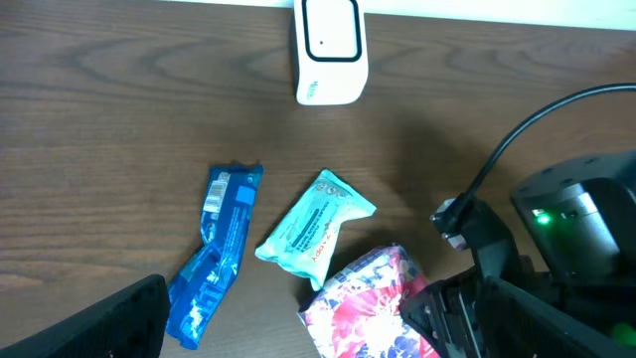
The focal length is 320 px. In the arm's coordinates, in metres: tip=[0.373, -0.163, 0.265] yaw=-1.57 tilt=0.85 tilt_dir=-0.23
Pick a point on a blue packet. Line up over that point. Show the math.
Blue packet: pixel (204, 279)
Spot straight below the gripper: (253, 300)
Offset right in the picture ≈ -0.050 m
Offset up in the picture ≈ 0.018 m
Picture right, in the arm's axes = (cos(yaw), sin(yaw)) = (cos(-1.57), sin(-1.57)) = (0.001, -1.000)
Picture up, in the arm's axes = (-sin(yaw), cos(yaw)) = (1.000, 0.001)
Move = offset right · picture right + offset up · picture up = -0.050 · (0.001, -1.000) + 0.018 · (1.000, 0.001) = (0.018, 0.050) m
Goal = tip + move = (0.373, -0.163) + (0.018, 0.050) = (0.391, -0.113) m
Length of the move = √(0.018² + 0.050²) = 0.053 m
Lined up before moving (within 0.02 m)? 0.053 ≥ 0.02, so no
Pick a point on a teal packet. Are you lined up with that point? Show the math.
Teal packet: pixel (299, 247)
Spot straight below the gripper: (253, 300)
Offset right in the picture ≈ 0.043 m
Offset up in the picture ≈ 0.054 m
Picture right, in the arm's axes = (cos(yaw), sin(yaw)) = (cos(-1.57), sin(-1.57)) = (0.001, -1.000)
Picture up, in the arm's axes = (-sin(yaw), cos(yaw)) = (1.000, 0.001)
Move = offset right · picture right + offset up · picture up = 0.043 · (0.001, -1.000) + 0.054 · (1.000, 0.001) = (0.054, -0.043) m
Goal = tip + move = (0.373, -0.163) + (0.054, -0.043) = (0.427, -0.206) m
Length of the move = √(0.054² + (-0.043)²) = 0.069 m
Lined up (within 0.02 m)? 0.069 ≥ 0.02, so no
